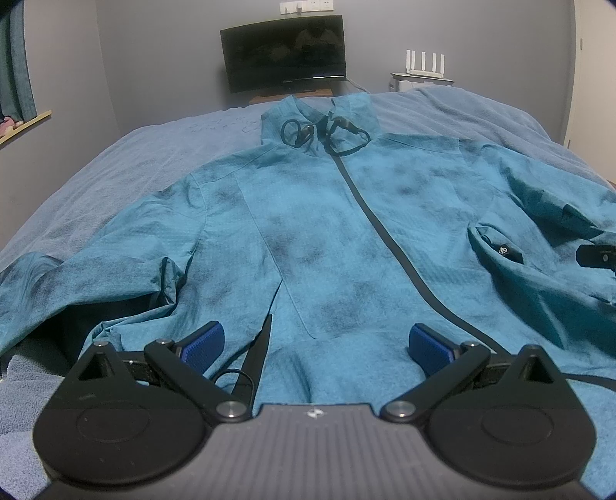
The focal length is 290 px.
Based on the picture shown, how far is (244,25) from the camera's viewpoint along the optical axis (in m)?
1.346

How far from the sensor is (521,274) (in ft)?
0.868

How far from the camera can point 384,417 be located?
57mm

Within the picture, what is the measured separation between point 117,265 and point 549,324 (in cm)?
46.4

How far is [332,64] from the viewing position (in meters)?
1.591

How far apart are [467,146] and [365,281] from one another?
1.480 ft

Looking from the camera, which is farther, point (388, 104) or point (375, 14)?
point (375, 14)

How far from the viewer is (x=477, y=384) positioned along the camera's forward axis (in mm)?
80

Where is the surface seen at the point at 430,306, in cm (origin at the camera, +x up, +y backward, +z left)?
(-5.9, -28.7, -12.8)

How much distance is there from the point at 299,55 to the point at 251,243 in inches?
68.32

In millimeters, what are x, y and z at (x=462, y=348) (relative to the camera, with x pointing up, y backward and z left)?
(-37, -93, -57)

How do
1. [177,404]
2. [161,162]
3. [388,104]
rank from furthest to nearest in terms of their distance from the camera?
[388,104] → [161,162] → [177,404]

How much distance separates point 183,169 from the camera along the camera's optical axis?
58.3 cm

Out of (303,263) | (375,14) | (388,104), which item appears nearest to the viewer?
(303,263)

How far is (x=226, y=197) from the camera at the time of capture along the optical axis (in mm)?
467

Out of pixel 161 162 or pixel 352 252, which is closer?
pixel 352 252

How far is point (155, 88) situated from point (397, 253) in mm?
2378

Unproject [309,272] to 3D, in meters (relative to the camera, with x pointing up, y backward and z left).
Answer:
(-0.024, -0.343, 0.004)

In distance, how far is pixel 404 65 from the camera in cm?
167.5

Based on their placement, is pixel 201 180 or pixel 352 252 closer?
pixel 352 252

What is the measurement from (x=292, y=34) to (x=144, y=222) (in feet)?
5.805

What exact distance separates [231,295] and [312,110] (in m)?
0.503

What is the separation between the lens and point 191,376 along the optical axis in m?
0.071
